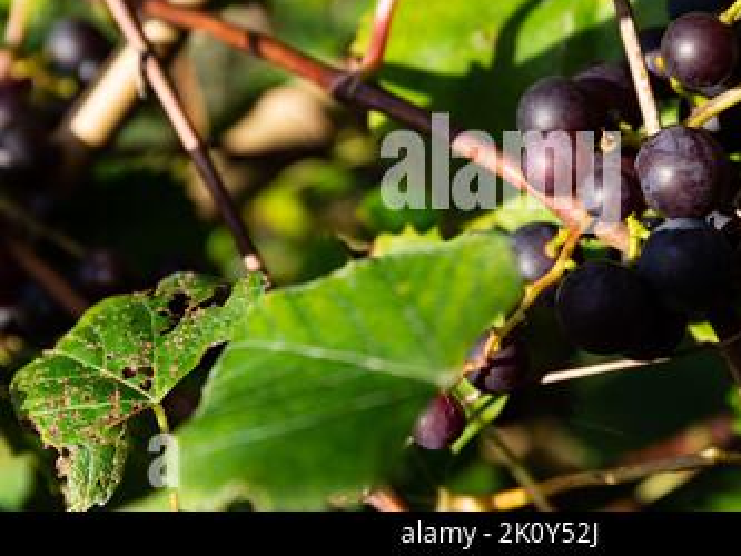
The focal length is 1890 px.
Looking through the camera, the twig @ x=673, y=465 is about 31.9 cm away.
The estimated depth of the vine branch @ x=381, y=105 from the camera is 35.3 cm.
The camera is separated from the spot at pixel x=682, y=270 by 28.6 cm.
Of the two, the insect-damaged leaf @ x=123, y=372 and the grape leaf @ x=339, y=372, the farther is the insect-damaged leaf.
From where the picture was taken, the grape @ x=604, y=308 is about 29.1 cm away.
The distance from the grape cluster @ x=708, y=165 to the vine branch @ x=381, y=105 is 8.0 cm.
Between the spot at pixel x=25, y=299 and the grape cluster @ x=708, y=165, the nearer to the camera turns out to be the grape cluster @ x=708, y=165.
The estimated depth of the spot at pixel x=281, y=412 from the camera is 26.6 cm.
